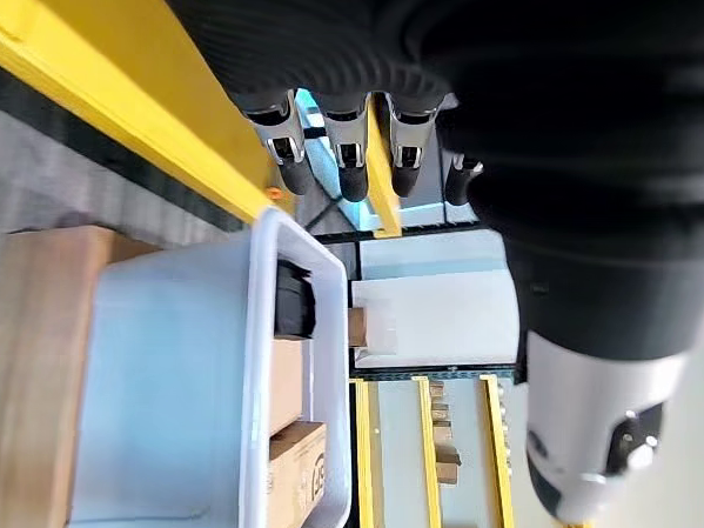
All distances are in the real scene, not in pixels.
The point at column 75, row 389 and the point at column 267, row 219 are 12.8in apart.
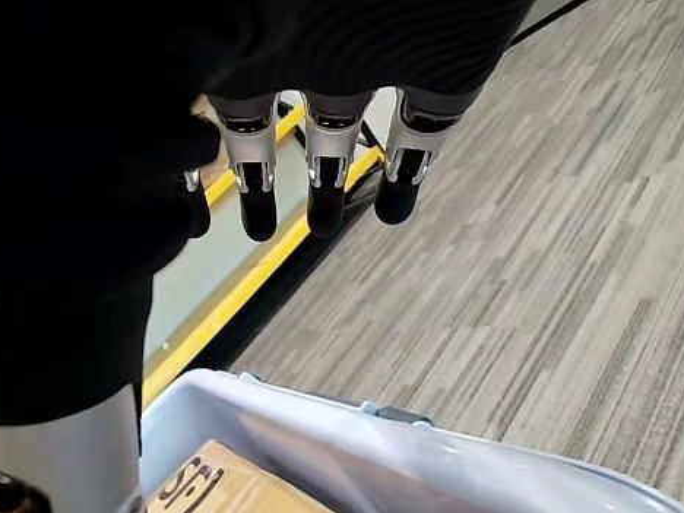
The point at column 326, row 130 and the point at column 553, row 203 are 39.3in apart.
